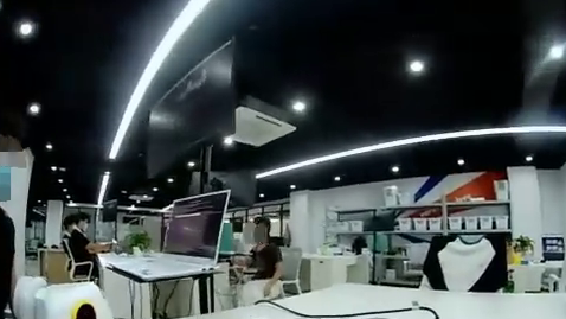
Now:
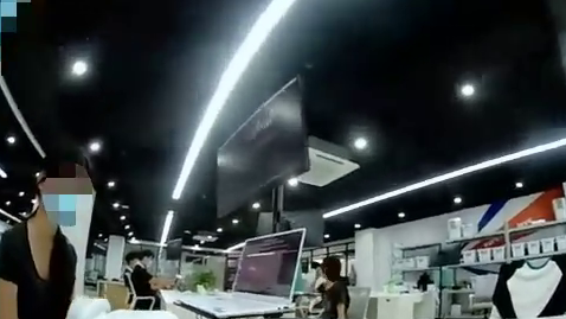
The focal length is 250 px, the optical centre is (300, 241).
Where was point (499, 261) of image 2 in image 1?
[435, 232]
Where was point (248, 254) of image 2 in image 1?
[176, 215]
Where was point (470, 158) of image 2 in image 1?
[411, 131]
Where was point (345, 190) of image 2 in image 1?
[281, 151]
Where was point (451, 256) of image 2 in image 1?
[386, 222]
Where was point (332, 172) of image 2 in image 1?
[268, 133]
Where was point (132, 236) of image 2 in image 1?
[69, 199]
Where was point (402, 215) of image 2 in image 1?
[337, 179]
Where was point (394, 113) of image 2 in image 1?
[339, 79]
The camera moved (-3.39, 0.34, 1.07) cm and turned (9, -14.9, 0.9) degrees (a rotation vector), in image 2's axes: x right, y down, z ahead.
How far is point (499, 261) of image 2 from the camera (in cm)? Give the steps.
Same point in image 1: (435, 232)
Lens distortion: too large to triangulate
Depth by eye ≈ 367.9 cm
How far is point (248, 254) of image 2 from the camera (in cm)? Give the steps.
Same point in image 1: (176, 215)
Lens distortion: too large to triangulate
Depth by eye ≈ 98.8 cm
